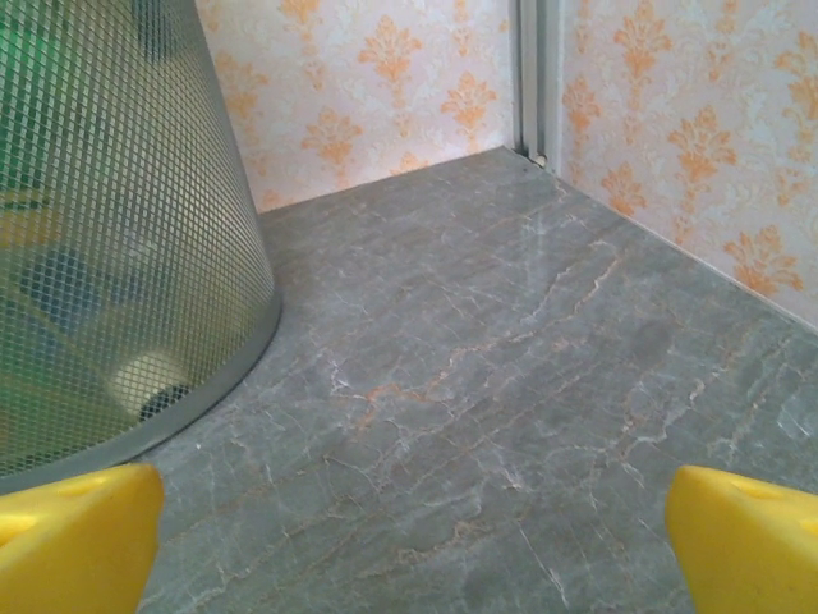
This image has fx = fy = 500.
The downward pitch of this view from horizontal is 37 deg.
